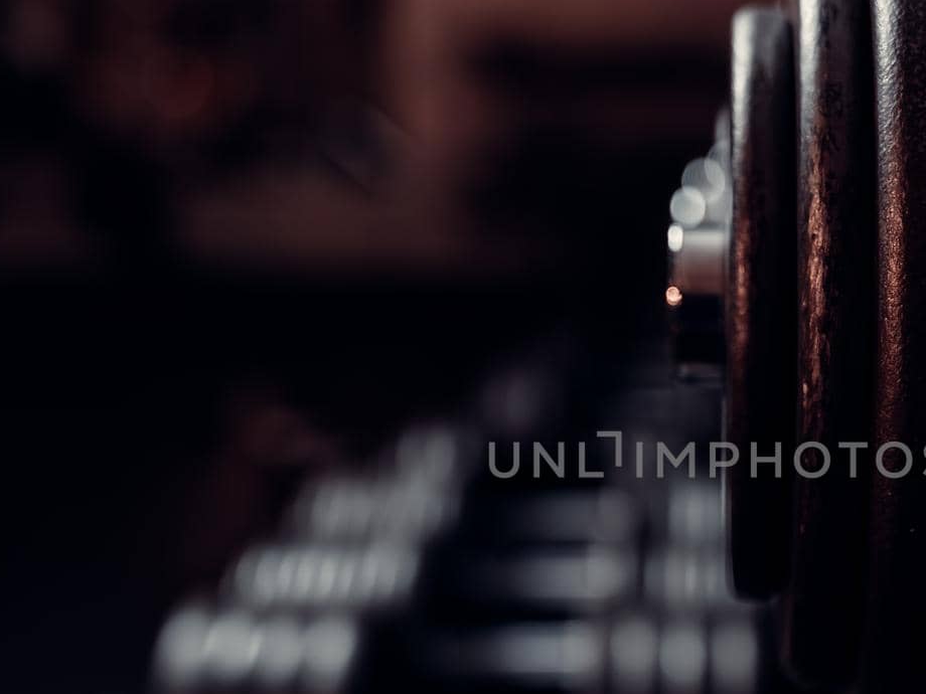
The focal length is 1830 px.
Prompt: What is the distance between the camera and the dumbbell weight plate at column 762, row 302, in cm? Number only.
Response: 44.6

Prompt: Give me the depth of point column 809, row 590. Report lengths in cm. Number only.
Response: 45.3

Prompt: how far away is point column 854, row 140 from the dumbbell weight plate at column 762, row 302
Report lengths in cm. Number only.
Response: 4.6

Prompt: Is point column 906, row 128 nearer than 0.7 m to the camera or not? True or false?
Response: True.

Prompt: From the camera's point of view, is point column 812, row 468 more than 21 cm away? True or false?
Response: True.

